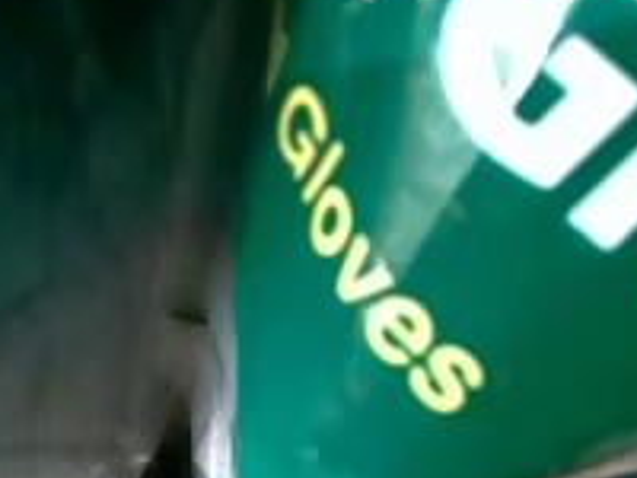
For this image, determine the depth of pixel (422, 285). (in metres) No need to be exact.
0.06 metres
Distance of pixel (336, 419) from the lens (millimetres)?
61 millimetres
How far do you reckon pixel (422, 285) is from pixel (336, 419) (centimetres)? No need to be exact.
1 centimetre
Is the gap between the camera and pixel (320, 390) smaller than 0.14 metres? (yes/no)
Yes
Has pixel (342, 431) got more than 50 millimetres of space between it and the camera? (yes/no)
Yes
